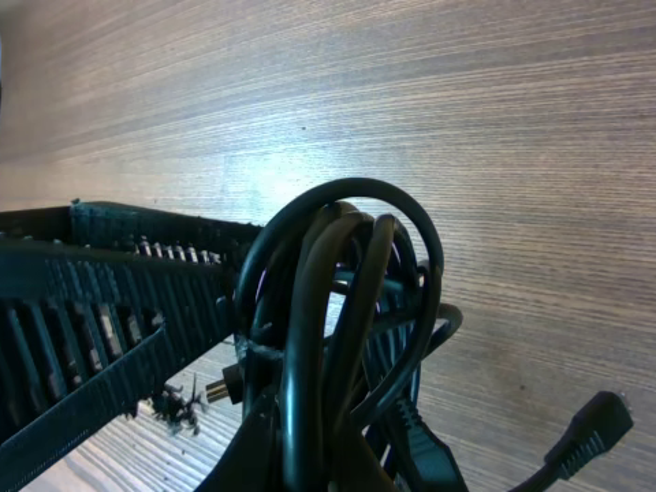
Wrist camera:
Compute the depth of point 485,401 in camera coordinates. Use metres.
0.266
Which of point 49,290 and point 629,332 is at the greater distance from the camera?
point 629,332
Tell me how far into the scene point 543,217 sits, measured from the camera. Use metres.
0.265
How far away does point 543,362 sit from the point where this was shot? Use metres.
0.254
